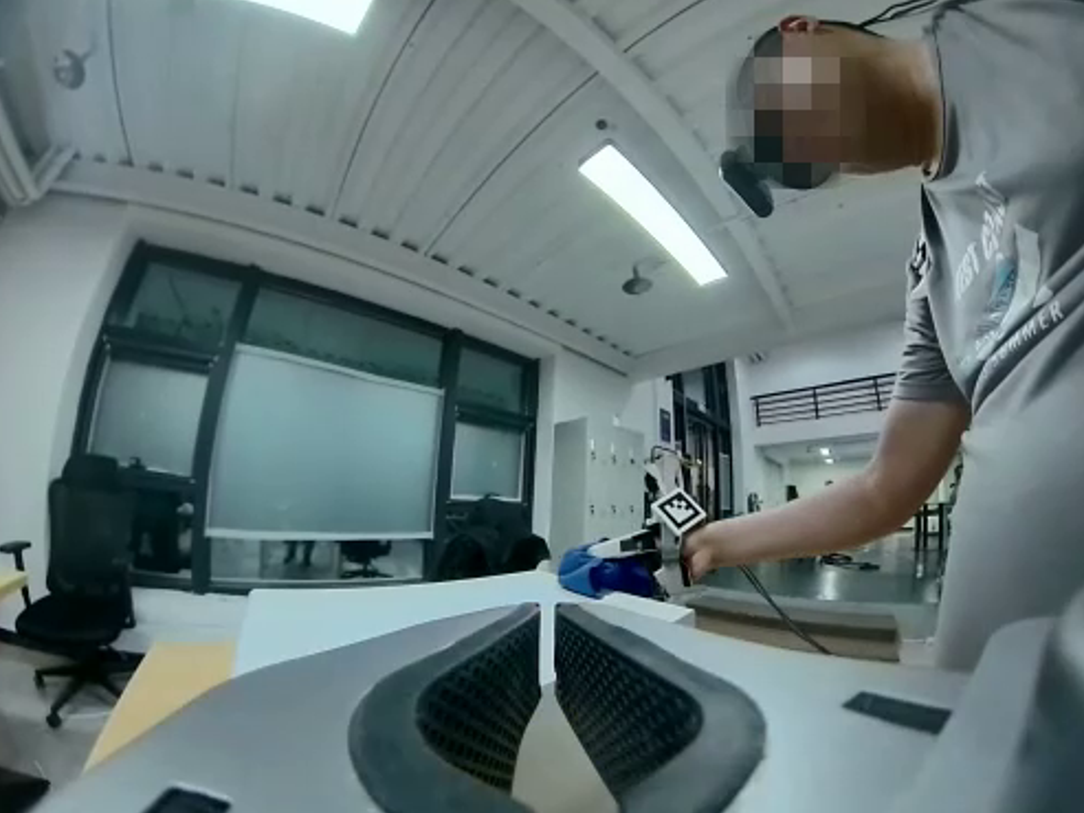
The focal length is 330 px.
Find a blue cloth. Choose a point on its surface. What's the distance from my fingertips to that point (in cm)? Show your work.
Where the fingertips would meet: at (569, 597), depth: about 11.0 cm
Blue cloth: at (583, 574), depth: about 46.4 cm
Forward = object depth - fingertip depth = 46.4 - 11.0 = 35.4 cm
Right of the fingertips: about 4.7 cm
Down from the fingertips: about 13.6 cm
Distance = sqrt(forward^2 + right^2 + down^2) = sqrt(35.4^2 + 4.7^2 + 13.6^2) = 38.2 cm
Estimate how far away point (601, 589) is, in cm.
45.9
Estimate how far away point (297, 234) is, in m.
1.70
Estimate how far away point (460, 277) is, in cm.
253.0
